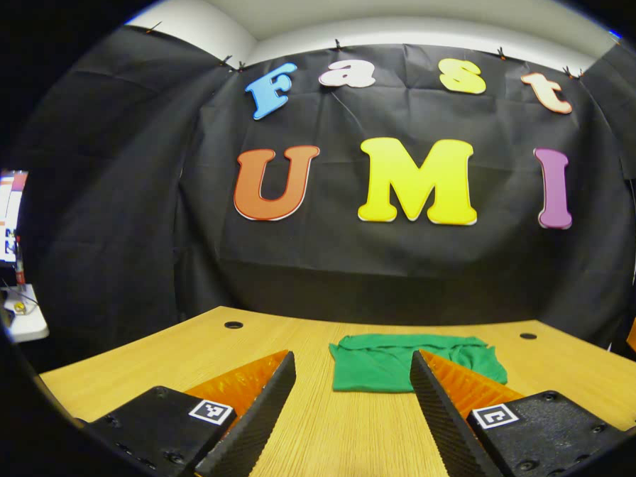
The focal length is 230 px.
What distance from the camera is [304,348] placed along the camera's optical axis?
1.415 feet

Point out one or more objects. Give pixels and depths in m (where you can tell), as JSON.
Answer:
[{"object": "green shirt", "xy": [379, 366]}, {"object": "table", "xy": [183, 355], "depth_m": 0.329}]

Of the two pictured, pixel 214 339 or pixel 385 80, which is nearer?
pixel 214 339

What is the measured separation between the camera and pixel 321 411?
224mm

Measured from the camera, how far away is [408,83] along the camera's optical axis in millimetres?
592

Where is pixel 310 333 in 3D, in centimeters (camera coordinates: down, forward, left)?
(26.7, 52.1, 2.2)

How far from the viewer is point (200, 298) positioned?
0.696m

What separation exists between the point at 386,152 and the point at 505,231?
0.480m

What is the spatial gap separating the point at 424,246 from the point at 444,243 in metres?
0.064

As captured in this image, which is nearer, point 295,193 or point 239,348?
point 239,348

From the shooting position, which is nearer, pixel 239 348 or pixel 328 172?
pixel 239 348

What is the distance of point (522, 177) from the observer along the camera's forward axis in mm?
536

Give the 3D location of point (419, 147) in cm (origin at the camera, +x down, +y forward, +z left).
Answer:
(-31.5, 58.9, -30.2)

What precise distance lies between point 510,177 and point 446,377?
2.708 ft

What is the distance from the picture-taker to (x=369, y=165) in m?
0.621

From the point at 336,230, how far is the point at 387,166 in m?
0.261

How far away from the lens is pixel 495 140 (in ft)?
1.818

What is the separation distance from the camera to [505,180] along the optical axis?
552mm
